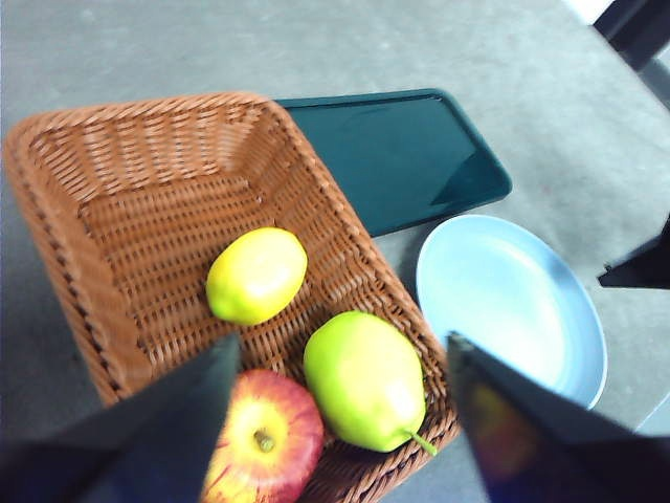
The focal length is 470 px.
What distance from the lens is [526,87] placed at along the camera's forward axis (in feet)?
2.284

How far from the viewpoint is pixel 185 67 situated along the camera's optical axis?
0.456m

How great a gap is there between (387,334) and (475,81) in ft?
1.573

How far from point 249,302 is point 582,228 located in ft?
1.466

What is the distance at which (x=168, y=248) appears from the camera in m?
0.342

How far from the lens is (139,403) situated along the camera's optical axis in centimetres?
7.6

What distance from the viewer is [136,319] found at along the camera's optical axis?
0.307 metres

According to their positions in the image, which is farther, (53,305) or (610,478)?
(53,305)

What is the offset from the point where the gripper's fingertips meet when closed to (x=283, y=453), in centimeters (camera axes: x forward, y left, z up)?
(10.6, 3.0, -7.4)

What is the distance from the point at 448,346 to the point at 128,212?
0.301m

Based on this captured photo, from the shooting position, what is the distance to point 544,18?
0.856 meters

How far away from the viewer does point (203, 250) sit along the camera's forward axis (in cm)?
35.2

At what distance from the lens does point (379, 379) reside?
27.4cm

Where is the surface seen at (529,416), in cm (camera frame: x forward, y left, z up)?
(7.2, -2.8, -2.5)

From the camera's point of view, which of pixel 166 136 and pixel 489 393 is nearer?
pixel 489 393

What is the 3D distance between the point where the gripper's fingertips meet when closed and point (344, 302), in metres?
0.224

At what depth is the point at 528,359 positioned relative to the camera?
0.434m

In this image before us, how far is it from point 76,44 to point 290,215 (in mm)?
248

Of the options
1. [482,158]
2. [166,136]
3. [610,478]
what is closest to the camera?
[610,478]

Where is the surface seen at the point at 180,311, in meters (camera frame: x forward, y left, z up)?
(0.322, 0.110, -0.040)

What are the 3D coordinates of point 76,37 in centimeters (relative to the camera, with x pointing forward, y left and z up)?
(42.4, 23.7, 19.1)

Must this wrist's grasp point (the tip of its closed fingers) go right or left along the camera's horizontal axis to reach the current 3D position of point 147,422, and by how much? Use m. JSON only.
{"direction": "left", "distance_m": 0.029}

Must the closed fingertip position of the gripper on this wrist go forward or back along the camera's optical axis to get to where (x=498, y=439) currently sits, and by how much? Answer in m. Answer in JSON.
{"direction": "back", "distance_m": 0.055}

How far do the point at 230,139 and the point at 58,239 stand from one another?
0.540 feet

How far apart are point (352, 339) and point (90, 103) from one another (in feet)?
0.972

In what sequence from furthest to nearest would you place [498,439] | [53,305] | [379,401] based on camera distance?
[53,305] > [379,401] > [498,439]

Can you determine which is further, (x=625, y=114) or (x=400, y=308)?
(x=625, y=114)
